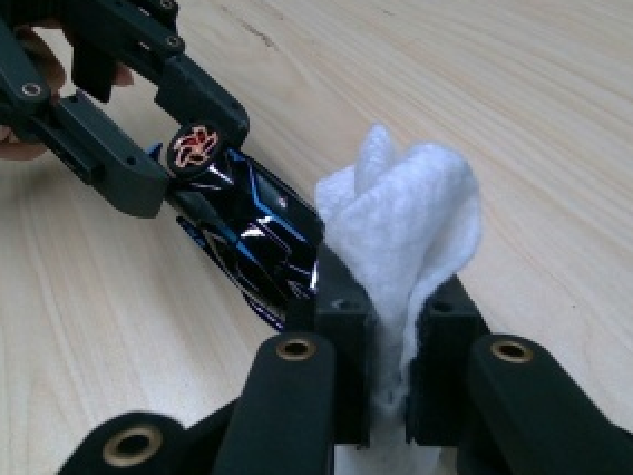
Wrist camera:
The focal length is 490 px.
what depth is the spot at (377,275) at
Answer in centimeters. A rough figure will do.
9
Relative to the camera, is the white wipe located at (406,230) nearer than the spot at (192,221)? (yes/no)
Yes
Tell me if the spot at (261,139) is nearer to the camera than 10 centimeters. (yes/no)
No
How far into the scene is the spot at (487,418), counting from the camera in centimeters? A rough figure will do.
6
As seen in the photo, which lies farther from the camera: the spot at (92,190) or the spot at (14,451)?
spot at (92,190)
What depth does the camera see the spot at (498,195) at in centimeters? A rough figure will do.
21
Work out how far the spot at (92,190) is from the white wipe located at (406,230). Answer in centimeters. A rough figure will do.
23
